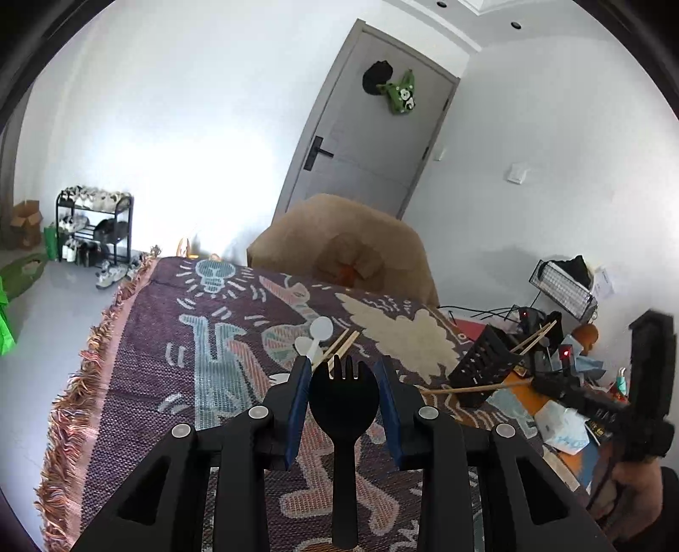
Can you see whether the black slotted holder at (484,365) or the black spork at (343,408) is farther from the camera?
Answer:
black slotted holder
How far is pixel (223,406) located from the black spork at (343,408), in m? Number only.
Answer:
0.194
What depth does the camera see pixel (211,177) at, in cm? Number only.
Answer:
137.3
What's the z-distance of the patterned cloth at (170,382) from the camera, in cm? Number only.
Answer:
22.7
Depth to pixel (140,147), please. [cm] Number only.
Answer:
108.6
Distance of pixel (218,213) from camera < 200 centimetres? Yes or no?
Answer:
yes
